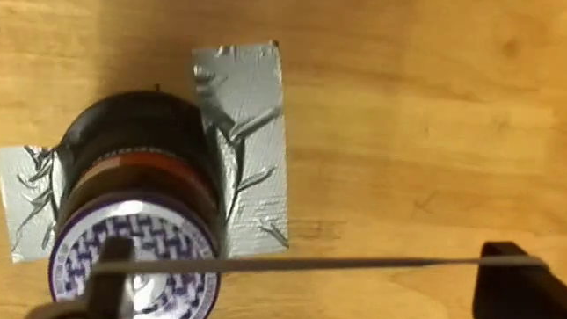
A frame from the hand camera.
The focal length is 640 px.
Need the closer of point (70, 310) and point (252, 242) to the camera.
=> Point (70, 310), by the look of it.
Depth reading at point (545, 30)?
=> I'd estimate 37.7 cm.
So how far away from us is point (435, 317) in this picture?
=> It's about 41.7 cm away.
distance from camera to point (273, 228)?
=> 37.7 cm, roughly.
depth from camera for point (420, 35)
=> Somewhere near 36.7 cm.
